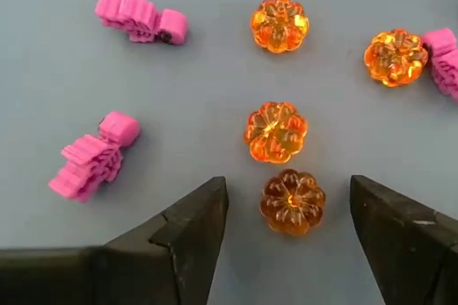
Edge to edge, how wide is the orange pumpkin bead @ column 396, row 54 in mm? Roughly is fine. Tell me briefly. 22 millimeters
